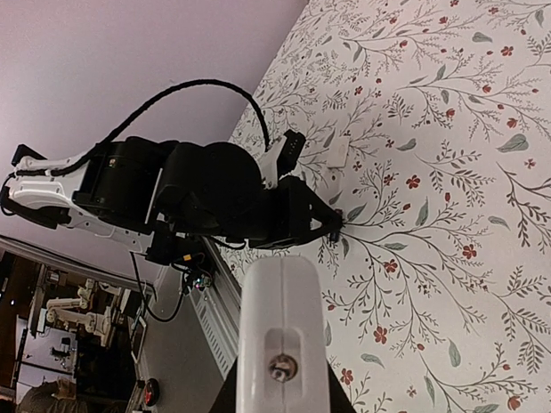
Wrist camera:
The depth of pixel (x=366, y=240) is 34.3 centimetres.
The depth at pixel (x=294, y=141) is 36.5 centimetres.
Pixel (x=201, y=380) sits 51.2 centimetres from the camera.
Measured from the camera, pixel (x=494, y=342) is 19.1 centimetres away.
